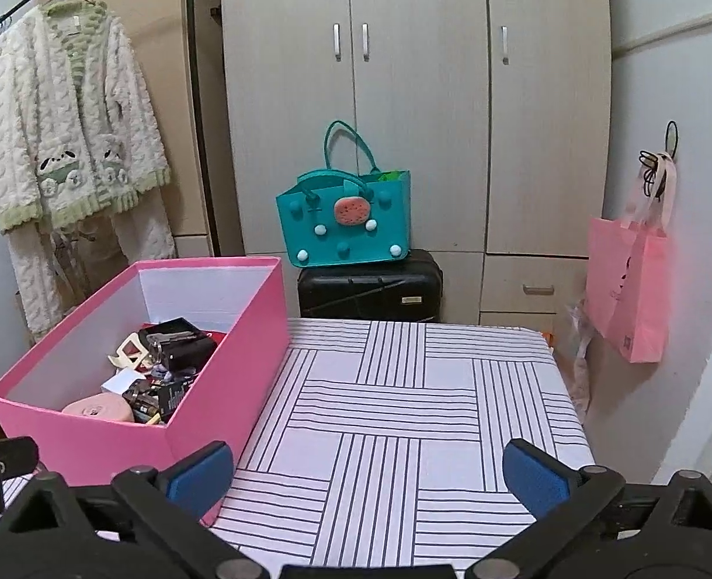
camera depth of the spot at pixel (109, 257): 142.6 cm.
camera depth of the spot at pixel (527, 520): 28.1 cm.
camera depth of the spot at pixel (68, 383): 38.0 cm.
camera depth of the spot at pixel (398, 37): 99.4 cm.
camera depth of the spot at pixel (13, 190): 79.3 cm.
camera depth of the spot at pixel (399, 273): 105.3 cm.
